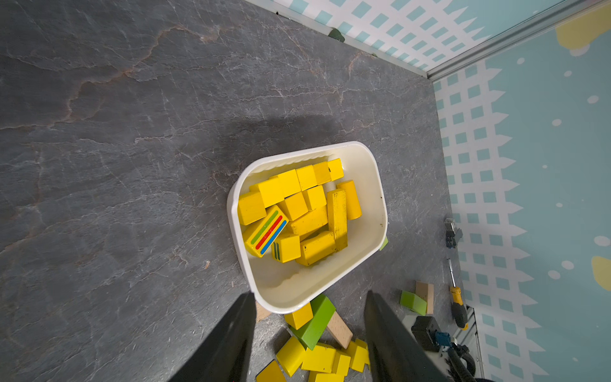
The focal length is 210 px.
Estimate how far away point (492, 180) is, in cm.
62.8
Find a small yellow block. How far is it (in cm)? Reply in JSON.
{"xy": [251, 208], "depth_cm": 25.1}
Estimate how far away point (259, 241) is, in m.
0.253
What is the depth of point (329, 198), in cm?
32.6
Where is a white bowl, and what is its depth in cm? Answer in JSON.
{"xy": [285, 285], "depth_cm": 27.7}
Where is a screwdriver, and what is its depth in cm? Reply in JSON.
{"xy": [459, 311], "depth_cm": 58.7}
